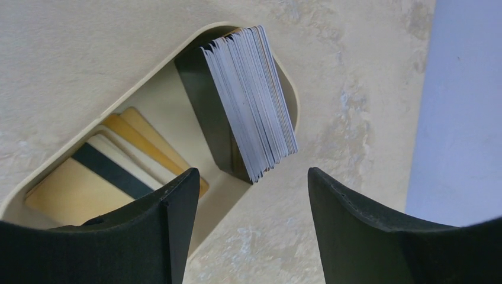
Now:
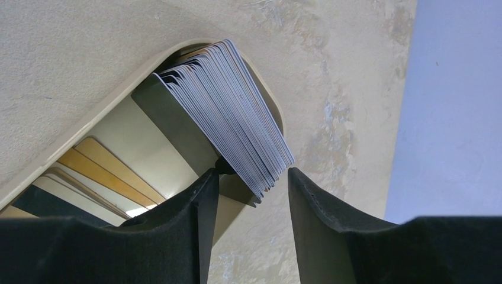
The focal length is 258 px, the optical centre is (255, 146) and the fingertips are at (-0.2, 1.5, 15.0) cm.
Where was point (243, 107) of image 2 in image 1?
[260, 85]
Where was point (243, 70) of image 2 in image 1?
[267, 52]
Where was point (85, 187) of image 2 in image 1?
[127, 150]
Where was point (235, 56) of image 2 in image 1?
[263, 39]
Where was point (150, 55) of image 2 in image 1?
[182, 41]
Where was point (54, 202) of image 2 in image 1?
[103, 159]
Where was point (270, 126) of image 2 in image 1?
[280, 107]
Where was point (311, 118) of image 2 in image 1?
[326, 106]
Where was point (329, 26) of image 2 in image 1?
[344, 19]
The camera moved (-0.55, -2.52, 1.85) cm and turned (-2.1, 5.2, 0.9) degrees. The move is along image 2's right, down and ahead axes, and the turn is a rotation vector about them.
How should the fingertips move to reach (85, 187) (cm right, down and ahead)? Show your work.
In image 1: (127, 150)
Lens distortion: small
Without the rotation = (127, 150) rotated by (2.1, -5.2, -0.9) degrees = (96, 143)
Parallax in y = 143 − 187 = -44 px
Pixels from centre = 143 − 146 = -3 px
Depth = (focal length × move down − pixels from centre × move ahead) / parallax = (258 × (-2.52) − (-3) × 1.85) / (-44) = (-650.16 − (-5.55)) / (-44) = -644.61 / (-44) = 14.7 cm
Right of the camera ≈ -9.9 cm
Down from the camera ≈ 2.4 cm
Offset = (right, down, depth) − fingertips = (-9.9, 2.4, 14.7) − (-0.2, 1.5, 15.0) = (-9.7, 0.9, -0.3) cm
Would closing now pinch that exact spot? no
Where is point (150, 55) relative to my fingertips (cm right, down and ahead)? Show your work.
In image 1: (182, 41)
Lens distortion: small
Without the rotation = (182, 41) rotated by (2.1, -5.2, -0.9) degrees = (153, 28)
Parallax in y = 28 − 55 = -27 px
Pixels from centre = 28 − 146 = -118 px
Depth = (focal length × move down − pixels from centre × move ahead) / parallax = (258 × (-2.52) − (-118) × 1.85) / (-27) = (-650.16 − (-218.3)) / (-27) = -431.86 / (-27) = 16.0 cm
Right of the camera = (x − centre x) × depth / focal length = (150 − 255) × 16.0 / 258 = -6.5 cm
Down from the camera = (y − centre y) × depth / focal length = (55 − 146) × 16.0 / 258 = -5.6 cm
Offset = (right, down, depth) − fingertips = (-6.5, -5.6, 16.0) − (-0.2, 1.5, 15.0) = (-6.3, -7.1, 1.0) cm
Would closing now pinch that exact spot? no
